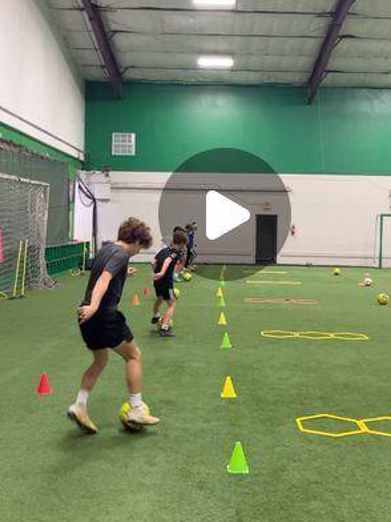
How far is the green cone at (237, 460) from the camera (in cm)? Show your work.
Edges: (237, 441), (237, 475)
Physical span ~ 22.2 cm
Span in the image = 475 - 441 = 34 px
Focal length ~ 590 px
Depth = focal length * physical span / span in the image = 590 * 22.2 / 34 = 385.2 cm
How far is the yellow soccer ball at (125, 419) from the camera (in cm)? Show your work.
Edges: (123, 402), (139, 431)
Physical span ~ 25.5 cm
Span in the image = sqrt((139 - 123)**2 + (431 - 402)**2) = 33 px
Depth = focal length * physical span / span in the image = 590 * 25.5 / 33 = 455.9 cm
